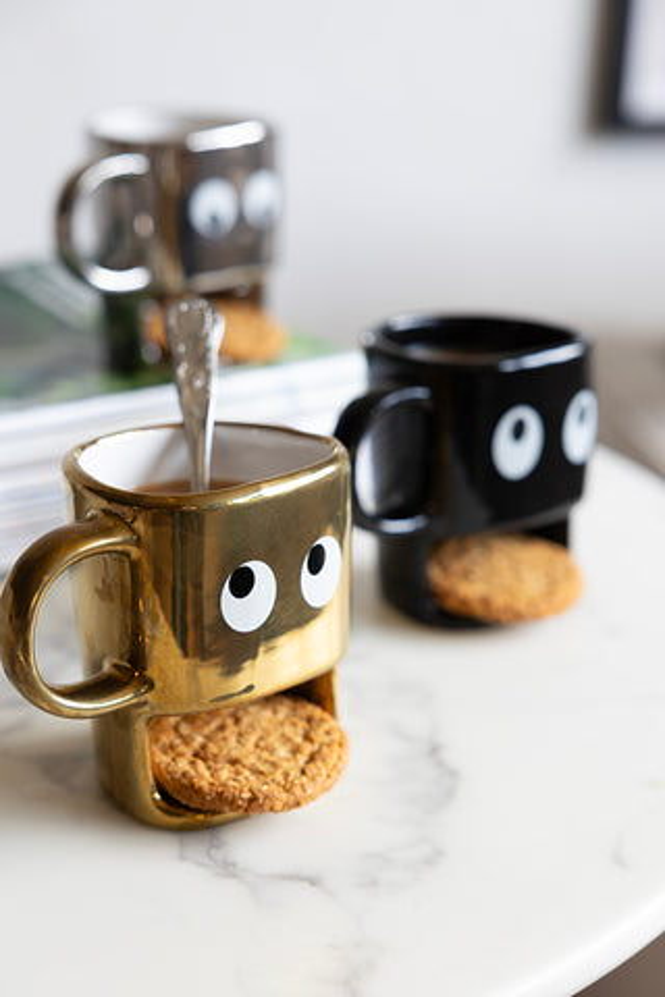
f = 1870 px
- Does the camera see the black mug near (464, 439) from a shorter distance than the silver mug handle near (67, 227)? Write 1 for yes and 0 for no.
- 1
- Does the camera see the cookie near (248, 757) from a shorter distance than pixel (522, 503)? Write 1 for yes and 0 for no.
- 1
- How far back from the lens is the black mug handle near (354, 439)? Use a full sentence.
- Relative to the camera, the black mug handle near (354, 439) sits at a depth of 63.8 cm.
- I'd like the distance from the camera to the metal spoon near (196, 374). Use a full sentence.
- In camera coordinates, the metal spoon near (196, 374) has a depth of 61.3 cm.
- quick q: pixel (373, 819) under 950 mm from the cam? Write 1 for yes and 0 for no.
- 1
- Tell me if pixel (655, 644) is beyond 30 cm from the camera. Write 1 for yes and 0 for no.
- 1
